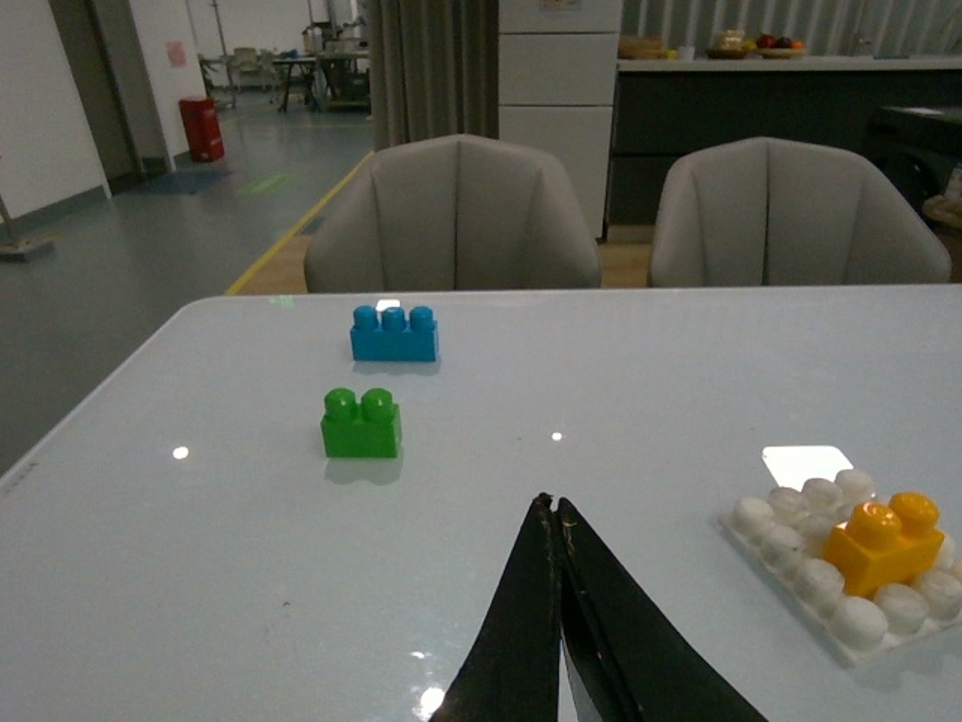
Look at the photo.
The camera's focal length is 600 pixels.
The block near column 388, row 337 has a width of 6.1cm.
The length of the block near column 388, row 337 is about 10.1cm.
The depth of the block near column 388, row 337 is 68.6cm.
